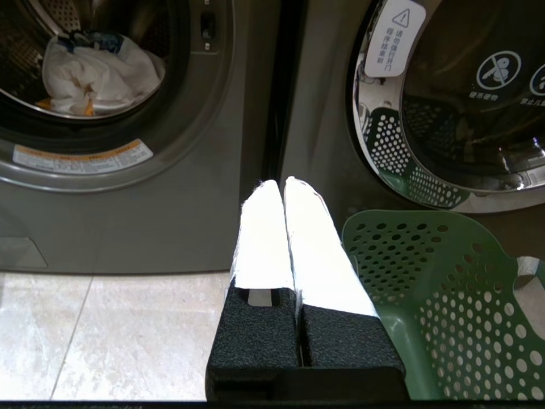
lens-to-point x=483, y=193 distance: 65.0 cm
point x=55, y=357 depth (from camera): 69.9 cm
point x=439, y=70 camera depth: 50.1 cm
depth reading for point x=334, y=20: 45.5 cm
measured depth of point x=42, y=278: 81.3 cm
